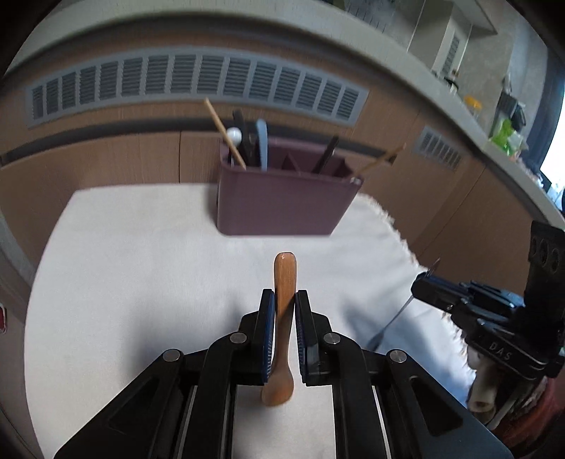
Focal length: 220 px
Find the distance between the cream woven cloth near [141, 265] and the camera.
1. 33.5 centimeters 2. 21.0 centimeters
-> 2.
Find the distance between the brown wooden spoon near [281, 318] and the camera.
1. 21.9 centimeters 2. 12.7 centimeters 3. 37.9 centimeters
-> 2.
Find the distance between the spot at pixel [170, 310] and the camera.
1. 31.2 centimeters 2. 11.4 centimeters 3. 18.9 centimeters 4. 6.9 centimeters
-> 3.
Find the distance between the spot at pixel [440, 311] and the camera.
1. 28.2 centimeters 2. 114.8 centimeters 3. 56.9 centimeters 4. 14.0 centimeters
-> 1.
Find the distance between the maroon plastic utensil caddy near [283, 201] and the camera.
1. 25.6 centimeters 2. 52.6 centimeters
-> 1.
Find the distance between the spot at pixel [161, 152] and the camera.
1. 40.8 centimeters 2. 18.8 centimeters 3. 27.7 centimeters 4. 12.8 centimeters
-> 3.
